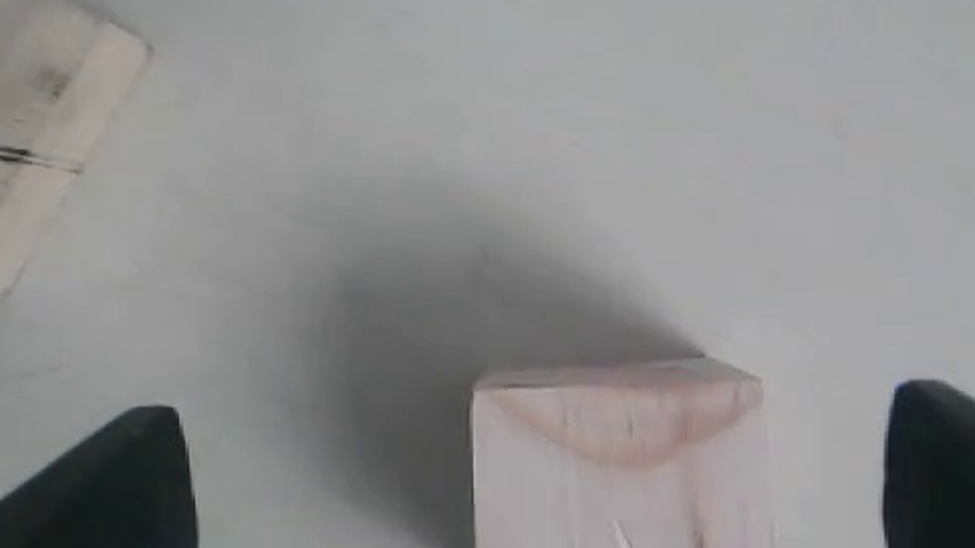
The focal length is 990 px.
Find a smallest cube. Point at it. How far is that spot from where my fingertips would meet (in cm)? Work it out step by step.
Where the fingertips would meet: at (533, 470), depth ≈ 12.0 cm
Smallest cube: at (625, 520), depth ≈ 20.2 cm
Forward = object depth − fingertip depth = 20.2 − 12.0 = 8.2 cm
Right of the fingertips ≈ 2.0 cm
Down from the fingertips ≈ 3.3 cm
Total distance = √(forward² + right² + down²) = √(8.2² + 2.0² + 3.3²) = 9.1 cm
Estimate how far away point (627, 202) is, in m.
0.273
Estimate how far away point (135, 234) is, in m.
0.275
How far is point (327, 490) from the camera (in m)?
0.267
